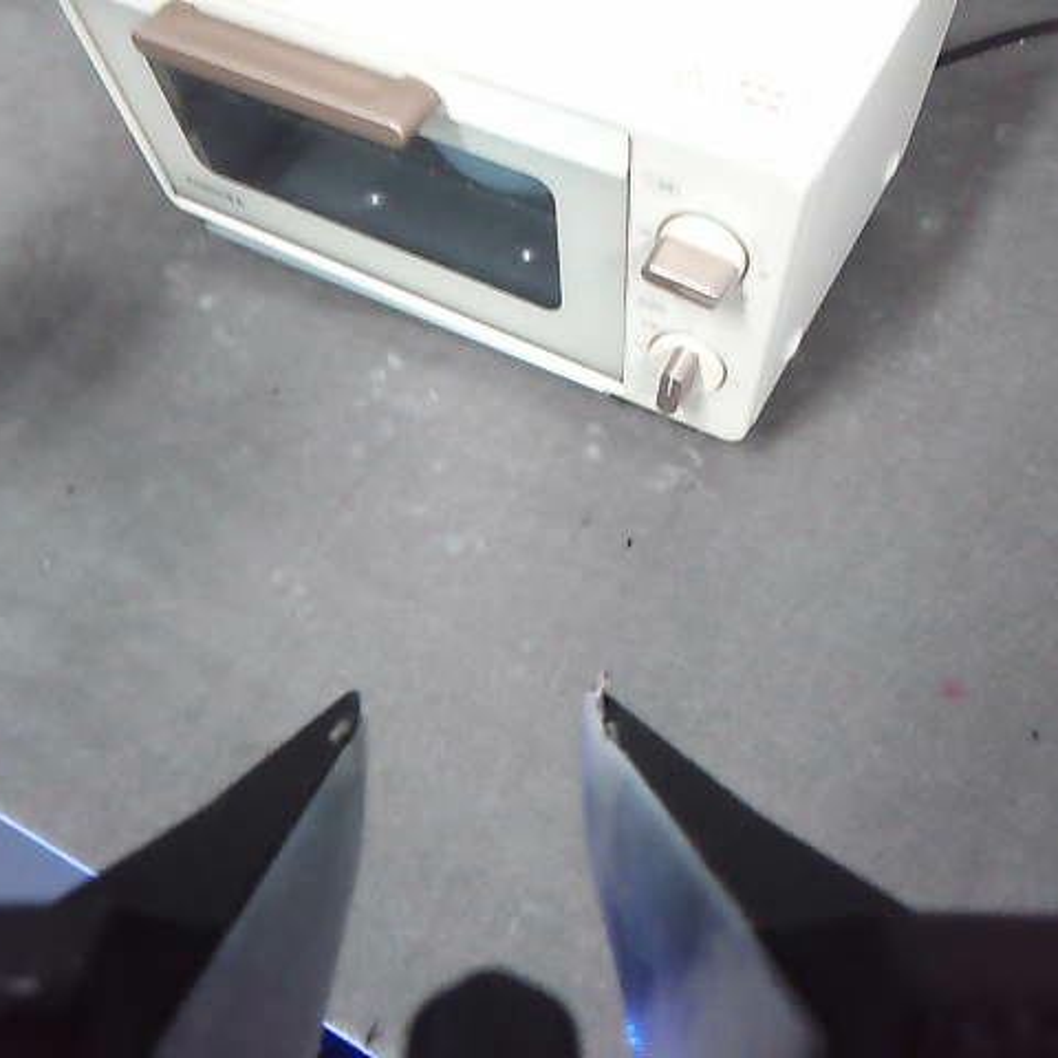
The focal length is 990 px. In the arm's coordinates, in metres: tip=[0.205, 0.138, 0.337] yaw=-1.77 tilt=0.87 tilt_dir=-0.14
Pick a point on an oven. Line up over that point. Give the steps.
Oven: at (591, 157)
Going straight down, the gripper lands at: (521, 956)
Gap right in the image ≈ 0.032 m
Gap up in the image ≈ 0.252 m
Image right, in the arm's axes = (cos(yaw), sin(yaw)) = (cos(-1.77), sin(-1.77)) = (-0.198, -0.980)
Image up, in the arm's axes = (-sin(yaw), cos(yaw)) = (0.980, -0.198)
Move = gap right * image right + gap up * image up = 0.032 * (-0.198, -0.980) + 0.252 * (0.980, -0.198) = (0.241, -0.081) m
Goal = tip + move = (0.205, 0.138) + (0.241, -0.081) = (0.446, 0.057) m
Distance to move = sqrt(0.241^2 + (-0.081)^2) = 0.254 m
Lined up before the move (within 0.02 m)? 0.254 >= 0.02, so no
